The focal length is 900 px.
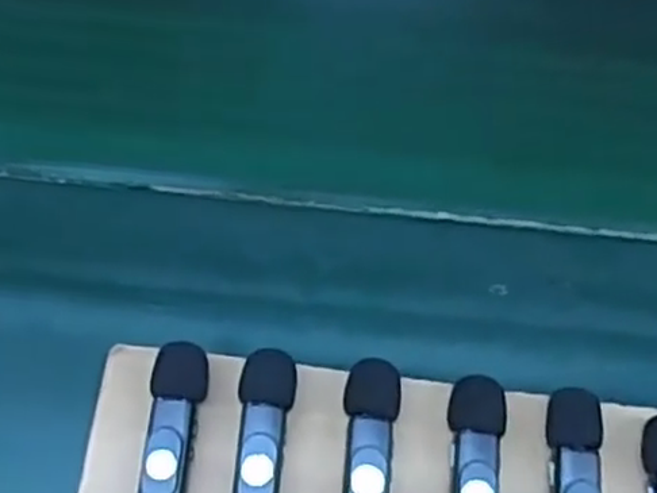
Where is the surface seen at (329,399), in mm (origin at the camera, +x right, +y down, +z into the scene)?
(0, 55, 327)

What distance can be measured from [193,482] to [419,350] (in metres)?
0.10

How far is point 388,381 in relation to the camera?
1.046ft

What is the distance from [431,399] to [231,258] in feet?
0.32

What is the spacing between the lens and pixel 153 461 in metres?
0.30

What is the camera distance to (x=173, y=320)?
0.34 meters

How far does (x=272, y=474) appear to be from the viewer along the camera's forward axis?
298 mm

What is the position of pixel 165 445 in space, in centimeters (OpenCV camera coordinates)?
(-5.4, 6.6, 29.9)

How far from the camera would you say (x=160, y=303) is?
344 mm

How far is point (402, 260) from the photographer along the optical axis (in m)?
0.36

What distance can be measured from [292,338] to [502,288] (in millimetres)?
84

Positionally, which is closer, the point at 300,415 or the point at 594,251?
the point at 300,415

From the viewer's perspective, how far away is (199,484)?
1.010 ft

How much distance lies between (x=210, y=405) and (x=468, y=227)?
130 millimetres

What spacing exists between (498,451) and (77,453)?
0.14m

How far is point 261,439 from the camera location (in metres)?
0.30

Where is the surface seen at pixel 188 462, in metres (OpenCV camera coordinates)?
(-0.047, 0.072, 0.301)

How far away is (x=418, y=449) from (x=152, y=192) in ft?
0.50

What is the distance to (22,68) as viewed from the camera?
1.366 feet

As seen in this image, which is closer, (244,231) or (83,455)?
(83,455)
